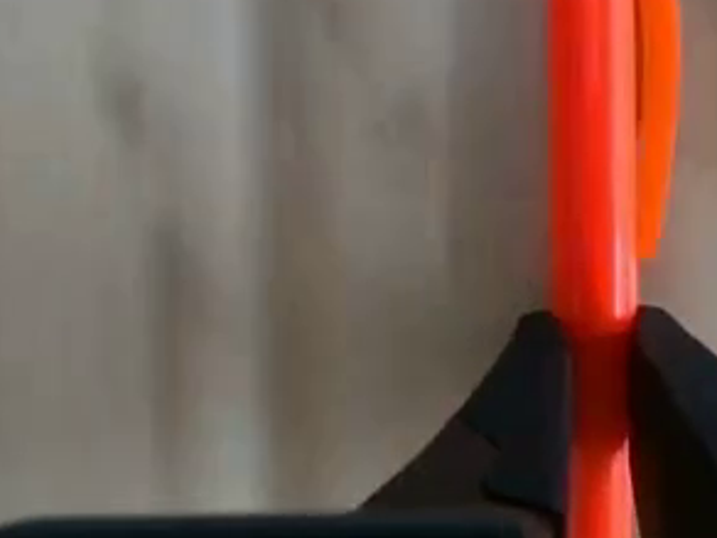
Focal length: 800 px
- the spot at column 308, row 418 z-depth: 4.4 inches.
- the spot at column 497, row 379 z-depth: 3.3 inches.
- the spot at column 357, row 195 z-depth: 4.2 inches.
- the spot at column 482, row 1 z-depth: 4.1 inches.
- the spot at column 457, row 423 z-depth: 2.9 inches.
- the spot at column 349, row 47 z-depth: 4.1 inches.
